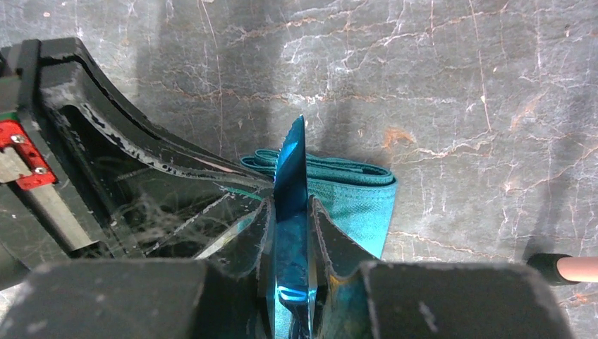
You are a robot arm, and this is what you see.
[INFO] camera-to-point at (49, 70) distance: 9.2 cm.
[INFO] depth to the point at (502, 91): 17.5 cm.
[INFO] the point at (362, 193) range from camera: 16.9 cm.
